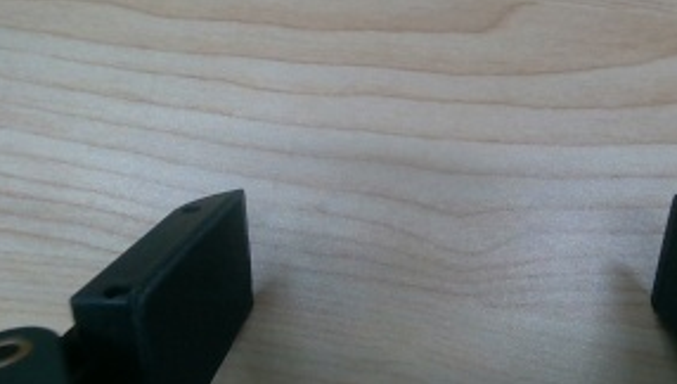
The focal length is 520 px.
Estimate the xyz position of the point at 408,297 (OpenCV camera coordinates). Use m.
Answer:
(0.015, 0.022, 0.107)

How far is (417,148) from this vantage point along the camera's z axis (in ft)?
0.398

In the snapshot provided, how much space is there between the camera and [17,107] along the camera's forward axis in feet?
0.456

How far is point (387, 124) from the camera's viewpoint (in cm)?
12.5

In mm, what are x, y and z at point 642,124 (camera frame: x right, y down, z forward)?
(74, -17, 118)

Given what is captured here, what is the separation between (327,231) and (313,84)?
0.132 ft

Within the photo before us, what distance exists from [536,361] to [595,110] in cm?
6.3

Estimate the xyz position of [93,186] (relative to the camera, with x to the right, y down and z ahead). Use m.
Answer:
(-0.056, -0.001, 0.127)

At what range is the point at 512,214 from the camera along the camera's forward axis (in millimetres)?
112

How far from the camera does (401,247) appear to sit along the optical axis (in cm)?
11.2

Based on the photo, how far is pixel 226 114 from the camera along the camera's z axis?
0.131m

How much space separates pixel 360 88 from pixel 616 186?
0.066 metres

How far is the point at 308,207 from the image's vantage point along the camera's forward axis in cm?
11.8

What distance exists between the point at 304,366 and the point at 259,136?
55 millimetres

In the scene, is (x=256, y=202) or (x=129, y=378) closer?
(x=129, y=378)

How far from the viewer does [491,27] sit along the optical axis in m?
0.135

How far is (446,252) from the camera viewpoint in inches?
4.33

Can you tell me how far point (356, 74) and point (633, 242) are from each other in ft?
0.254

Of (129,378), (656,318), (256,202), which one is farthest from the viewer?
(256,202)

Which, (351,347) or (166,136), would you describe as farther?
(166,136)

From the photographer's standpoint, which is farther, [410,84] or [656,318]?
[410,84]

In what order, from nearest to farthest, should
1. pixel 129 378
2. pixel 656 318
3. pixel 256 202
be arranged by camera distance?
pixel 129 378, pixel 656 318, pixel 256 202

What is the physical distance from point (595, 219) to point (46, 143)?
13.1 cm
